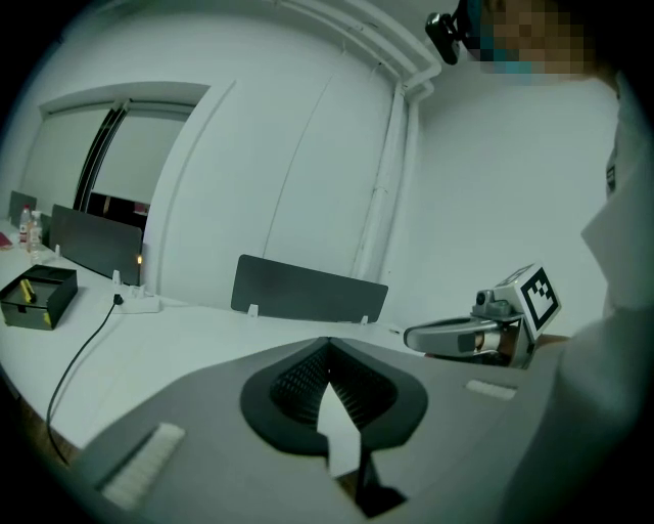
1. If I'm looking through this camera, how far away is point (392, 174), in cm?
In this image, the depth of point (392, 174) is roughly 98.1 centimeters.
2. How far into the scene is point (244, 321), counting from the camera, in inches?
Along the camera's viewing axis, point (244, 321) is 21.1 inches out.
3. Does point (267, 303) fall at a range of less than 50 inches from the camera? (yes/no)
yes
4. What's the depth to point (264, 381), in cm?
The camera sees point (264, 381) at a depth of 4.7 centimeters.
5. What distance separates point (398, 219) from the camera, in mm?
The estimated depth of point (398, 219) from the camera is 953 millimeters.
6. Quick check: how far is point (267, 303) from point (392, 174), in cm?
distance from point (267, 303) to point (392, 174) is roughly 114.6 centimeters
